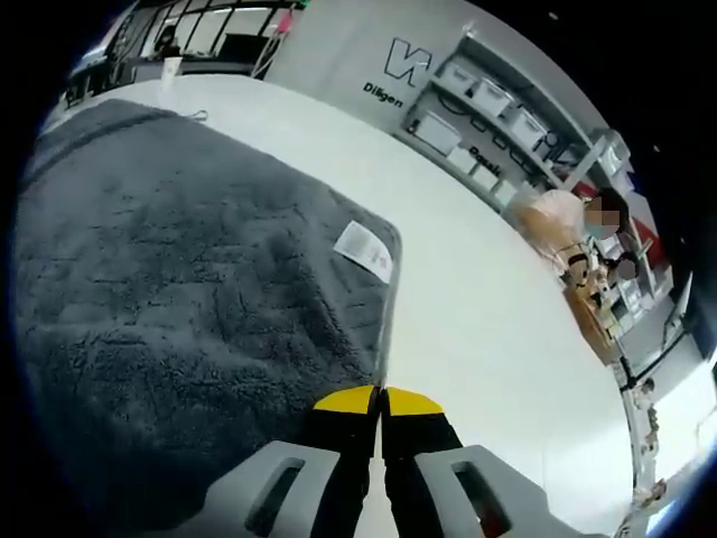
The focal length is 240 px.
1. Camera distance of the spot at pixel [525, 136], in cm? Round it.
Around 137 cm.
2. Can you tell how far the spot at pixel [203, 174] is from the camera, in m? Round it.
About 0.15 m.
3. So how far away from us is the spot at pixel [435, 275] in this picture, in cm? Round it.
24 cm or so.
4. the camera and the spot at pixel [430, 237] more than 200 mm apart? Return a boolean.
true
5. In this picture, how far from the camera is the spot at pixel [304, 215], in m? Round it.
Maybe 0.18 m.
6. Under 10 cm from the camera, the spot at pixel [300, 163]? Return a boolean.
false
